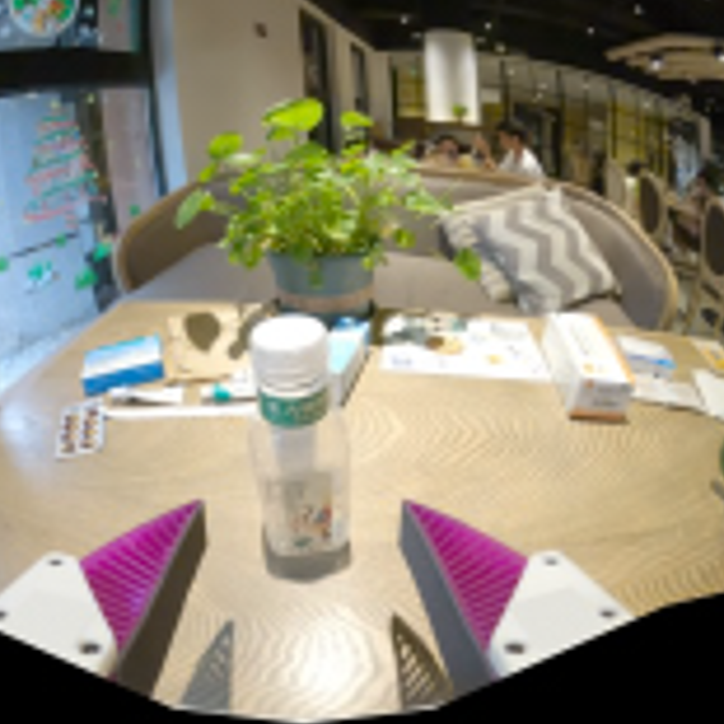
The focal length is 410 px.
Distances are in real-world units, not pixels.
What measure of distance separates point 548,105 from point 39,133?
6.34 m

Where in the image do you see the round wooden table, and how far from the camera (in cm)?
(63, 488), 28.7 cm

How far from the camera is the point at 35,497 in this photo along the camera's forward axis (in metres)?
0.27

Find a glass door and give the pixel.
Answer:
(16, 161)

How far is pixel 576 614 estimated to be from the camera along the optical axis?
0.241 ft

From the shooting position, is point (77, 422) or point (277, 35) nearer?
point (77, 422)

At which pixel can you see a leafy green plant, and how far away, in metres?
(333, 198), 0.417 metres

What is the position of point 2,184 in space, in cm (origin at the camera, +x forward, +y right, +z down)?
(73.1, -100.8, -51.8)

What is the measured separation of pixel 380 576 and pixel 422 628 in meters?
0.05

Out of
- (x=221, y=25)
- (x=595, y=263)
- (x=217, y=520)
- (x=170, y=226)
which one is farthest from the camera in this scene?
(x=221, y=25)

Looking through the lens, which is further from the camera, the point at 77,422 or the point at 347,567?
the point at 77,422

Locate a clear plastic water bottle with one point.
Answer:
(296, 450)

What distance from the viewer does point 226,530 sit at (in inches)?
10.93

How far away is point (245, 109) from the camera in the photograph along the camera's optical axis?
1.98m

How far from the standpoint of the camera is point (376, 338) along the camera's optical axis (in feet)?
1.71

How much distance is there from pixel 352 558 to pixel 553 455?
210 mm

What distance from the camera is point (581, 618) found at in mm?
71

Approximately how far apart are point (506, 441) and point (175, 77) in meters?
1.84

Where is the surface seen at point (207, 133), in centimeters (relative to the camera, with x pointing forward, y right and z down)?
(165.1, -71.1, -111.6)

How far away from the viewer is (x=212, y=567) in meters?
0.25

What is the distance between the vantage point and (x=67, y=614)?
0.203 feet
